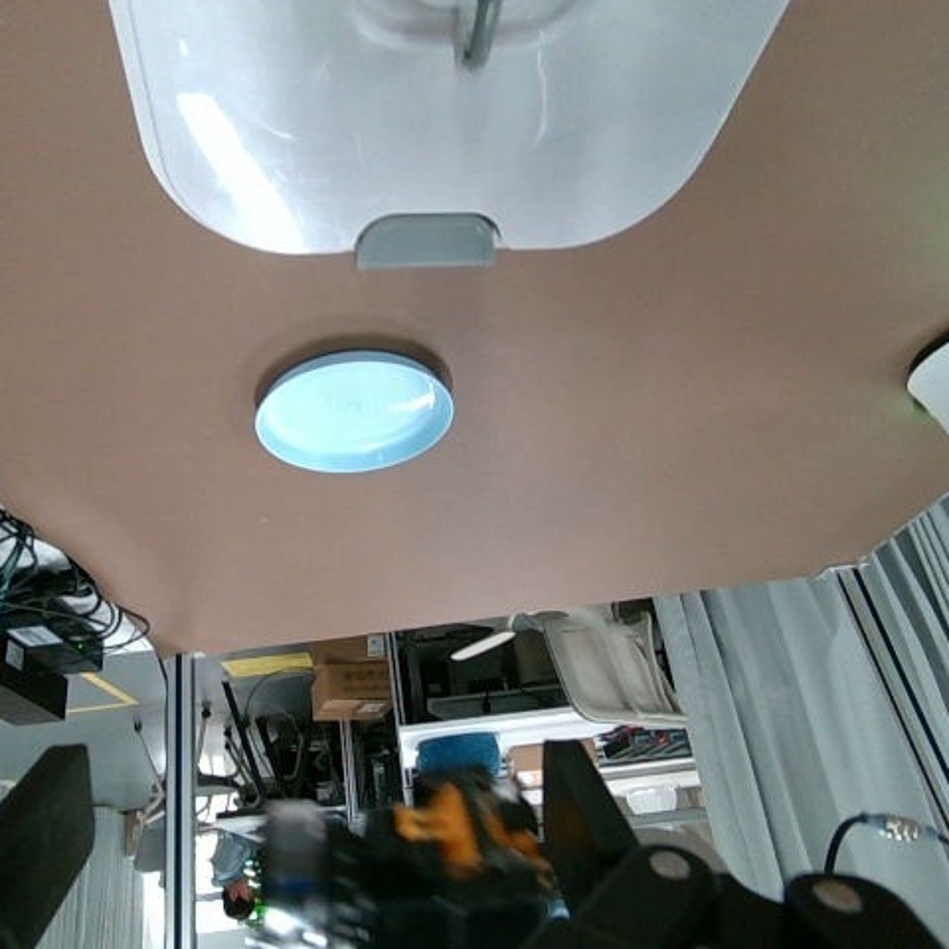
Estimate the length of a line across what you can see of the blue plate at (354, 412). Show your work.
Actual size ~ 18.2 cm
Edge pixels: (258, 412), (453, 412)
Apparent size = 453 - 258 = 195 px
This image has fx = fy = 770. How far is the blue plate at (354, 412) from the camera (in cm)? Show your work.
Depth = focal length * actual size / apparent size = 770 * 18.2 / 195 = 71.9 cm
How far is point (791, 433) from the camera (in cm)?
86.0
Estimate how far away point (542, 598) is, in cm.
125.5
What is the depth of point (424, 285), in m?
0.590
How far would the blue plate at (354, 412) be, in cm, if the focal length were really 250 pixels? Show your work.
Depth = focal length * actual size / apparent size = 250 * 18.2 / 195 = 23.3 cm
